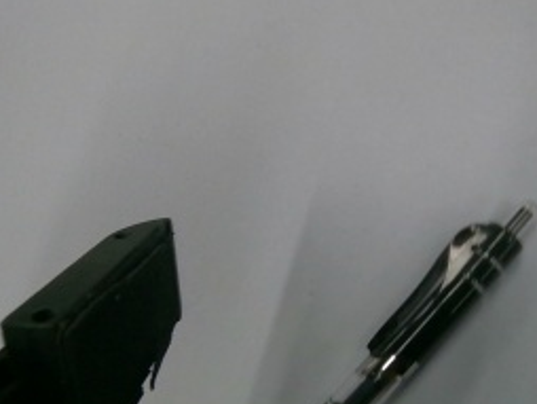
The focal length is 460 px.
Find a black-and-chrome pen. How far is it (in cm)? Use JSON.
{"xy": [483, 248], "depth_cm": 12.7}
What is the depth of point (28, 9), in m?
0.194
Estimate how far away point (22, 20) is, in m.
0.193
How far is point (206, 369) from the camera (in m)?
0.144
